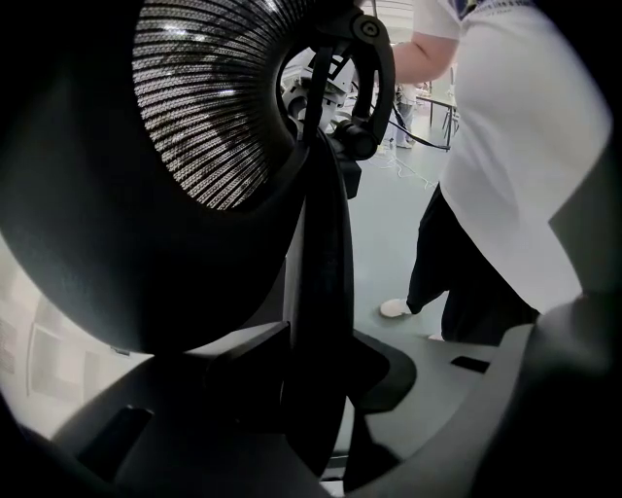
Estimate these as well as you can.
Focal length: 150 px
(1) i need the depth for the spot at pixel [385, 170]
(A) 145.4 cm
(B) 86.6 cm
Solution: A
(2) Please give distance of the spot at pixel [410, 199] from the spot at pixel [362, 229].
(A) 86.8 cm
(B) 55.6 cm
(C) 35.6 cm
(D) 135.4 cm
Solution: B
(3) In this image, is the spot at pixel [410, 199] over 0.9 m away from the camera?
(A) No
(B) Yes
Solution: B
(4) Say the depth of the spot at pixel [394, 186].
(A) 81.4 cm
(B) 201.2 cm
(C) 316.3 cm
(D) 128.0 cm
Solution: D
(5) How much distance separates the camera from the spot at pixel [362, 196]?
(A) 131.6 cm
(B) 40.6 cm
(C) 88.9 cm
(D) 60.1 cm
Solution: A
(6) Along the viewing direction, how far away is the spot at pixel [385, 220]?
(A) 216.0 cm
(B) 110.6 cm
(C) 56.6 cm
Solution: B
